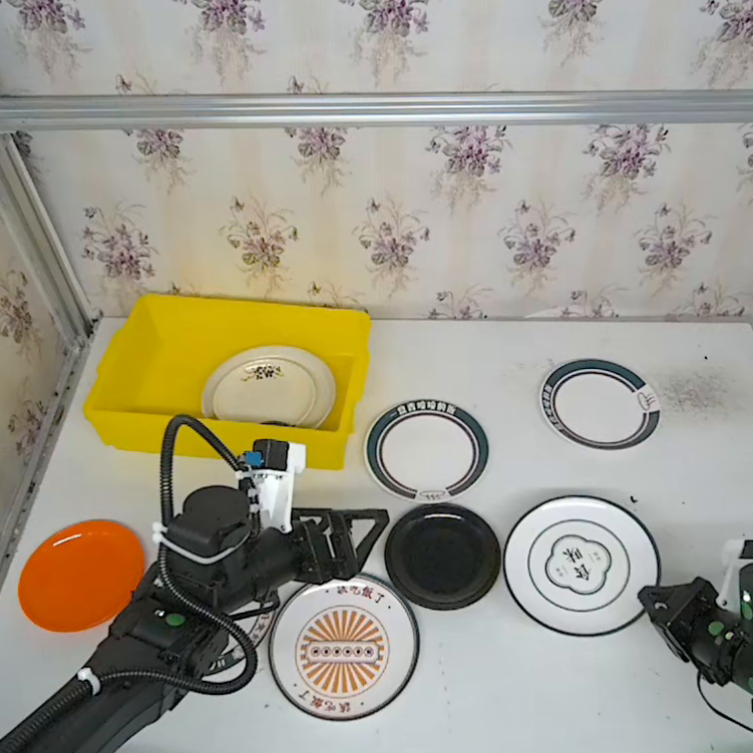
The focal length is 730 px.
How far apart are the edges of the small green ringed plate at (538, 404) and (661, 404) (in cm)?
18.9
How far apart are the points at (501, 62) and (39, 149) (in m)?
0.686
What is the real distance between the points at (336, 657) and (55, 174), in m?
0.821
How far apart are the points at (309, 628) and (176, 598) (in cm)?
30.3
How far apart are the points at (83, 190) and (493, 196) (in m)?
0.631
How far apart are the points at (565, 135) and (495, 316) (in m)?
0.332
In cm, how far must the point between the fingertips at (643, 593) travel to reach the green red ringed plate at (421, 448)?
37.5
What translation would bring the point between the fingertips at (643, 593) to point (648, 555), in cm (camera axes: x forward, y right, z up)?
2.3, 1.3, 3.7
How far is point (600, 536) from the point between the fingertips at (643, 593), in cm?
8.7
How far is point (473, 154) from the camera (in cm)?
109.3
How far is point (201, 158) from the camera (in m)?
1.093
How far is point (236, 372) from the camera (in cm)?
112.8
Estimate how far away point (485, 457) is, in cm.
104.8
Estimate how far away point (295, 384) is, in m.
1.123
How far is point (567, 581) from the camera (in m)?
0.855
